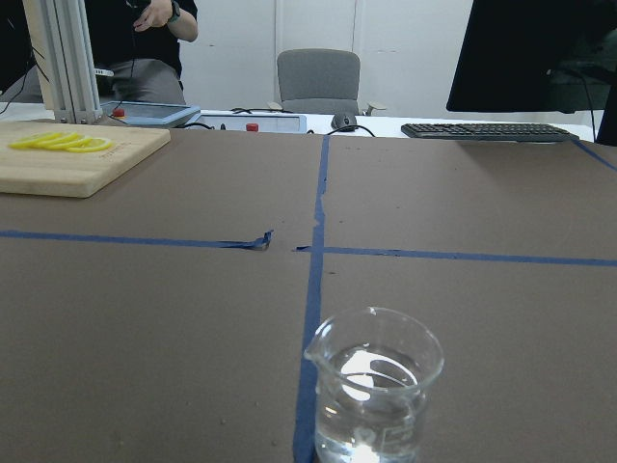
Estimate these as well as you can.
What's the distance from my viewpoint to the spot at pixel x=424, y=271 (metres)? around 0.348 metres
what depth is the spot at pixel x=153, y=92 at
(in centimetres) around 149.6 centimetres
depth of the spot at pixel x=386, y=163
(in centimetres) around 60.5 centimetres
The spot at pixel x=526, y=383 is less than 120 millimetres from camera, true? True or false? false
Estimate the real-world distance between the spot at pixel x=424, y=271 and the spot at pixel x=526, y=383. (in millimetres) around 120 millimetres
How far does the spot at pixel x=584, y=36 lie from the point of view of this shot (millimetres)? around 761 millimetres
